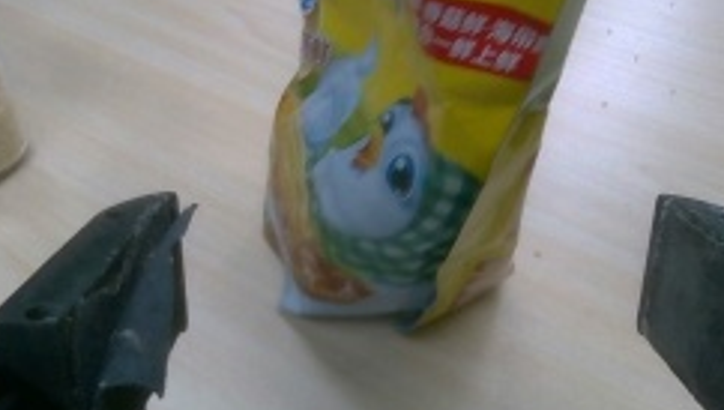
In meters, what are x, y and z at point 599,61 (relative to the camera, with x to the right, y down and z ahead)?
(0.118, -0.072, 0.322)

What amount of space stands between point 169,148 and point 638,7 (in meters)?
0.271

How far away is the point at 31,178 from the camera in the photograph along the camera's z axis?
0.823 feet

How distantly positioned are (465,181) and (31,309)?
89 millimetres

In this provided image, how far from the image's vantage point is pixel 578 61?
1.056 ft

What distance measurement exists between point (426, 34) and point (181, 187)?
0.157 m

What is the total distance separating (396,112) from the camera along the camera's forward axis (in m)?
0.145

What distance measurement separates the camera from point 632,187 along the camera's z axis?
0.256m

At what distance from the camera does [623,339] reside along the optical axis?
0.671 feet

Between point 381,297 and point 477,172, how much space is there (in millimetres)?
62

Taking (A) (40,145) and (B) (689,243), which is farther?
(A) (40,145)

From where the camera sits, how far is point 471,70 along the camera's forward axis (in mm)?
116

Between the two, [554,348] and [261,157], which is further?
[261,157]

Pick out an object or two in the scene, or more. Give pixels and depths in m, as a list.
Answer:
- yellow pouch (423, 52): 0.121 m

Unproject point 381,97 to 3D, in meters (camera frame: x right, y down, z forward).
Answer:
(0.004, -0.025, 0.151)

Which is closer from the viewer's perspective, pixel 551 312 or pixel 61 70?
pixel 551 312

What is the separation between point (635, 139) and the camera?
10.96 inches

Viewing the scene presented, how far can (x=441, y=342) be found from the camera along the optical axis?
7.95 inches
